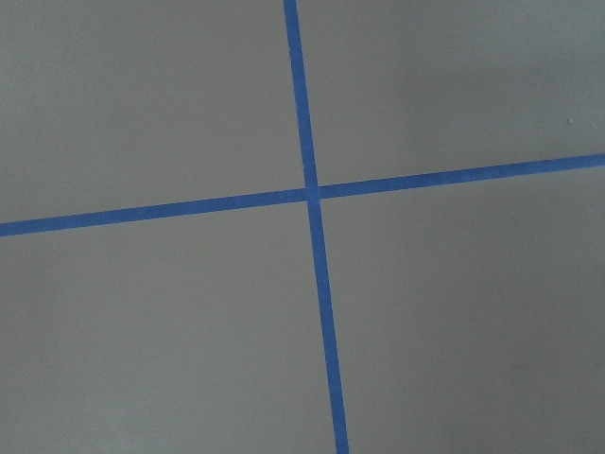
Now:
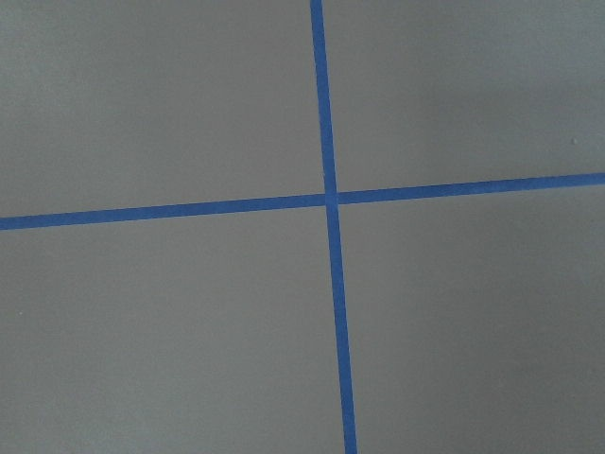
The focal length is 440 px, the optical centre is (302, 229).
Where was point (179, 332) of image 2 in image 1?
[156, 341]
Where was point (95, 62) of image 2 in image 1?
[54, 57]
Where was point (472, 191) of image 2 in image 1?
[462, 179]
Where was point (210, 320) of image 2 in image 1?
[189, 327]
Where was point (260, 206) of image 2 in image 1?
[237, 204]
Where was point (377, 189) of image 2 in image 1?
[361, 181]
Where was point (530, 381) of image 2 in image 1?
[530, 378]
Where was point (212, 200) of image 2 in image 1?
[185, 199]
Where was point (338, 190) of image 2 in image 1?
[320, 184]
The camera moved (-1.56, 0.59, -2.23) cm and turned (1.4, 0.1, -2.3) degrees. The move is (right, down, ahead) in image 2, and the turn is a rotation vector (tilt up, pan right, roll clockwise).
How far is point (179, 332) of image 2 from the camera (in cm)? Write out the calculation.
In image 1: (156, 341)
Lens distortion: small
Without the rotation = (156, 341) rotated by (-1.4, -0.1, 2.3) degrees = (150, 347)
Disparity in x = 150 - 179 = -29 px
Pixels from centre = 150 - 302 = -152 px
Depth = (focal length * move right - pixels from centre * move ahead) / disparity = (440 * (-1.56) - (-152) * (-2.23)) / (-29) = (-686.4 - 338.96) / (-29) = -1025.36 / (-29) = 35.4 cm
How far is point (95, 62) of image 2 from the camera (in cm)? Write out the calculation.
In image 1: (54, 57)
Lens distortion: small
Without the rotation = (54, 57) rotated by (-1.4, -0.1, 2.3) degrees = (62, 59)
Disparity in x = 62 - 95 = -33 px
Pixels from centre = 62 - 302 = -240 px
Depth = (focal length * move right - pixels from centre * move ahead) / disparity = (440 * (-1.56) - (-240) * (-2.23)) / (-33) = (-686.4 - 535.2) / (-33) = -1221.6 / (-33) = 37.0 cm
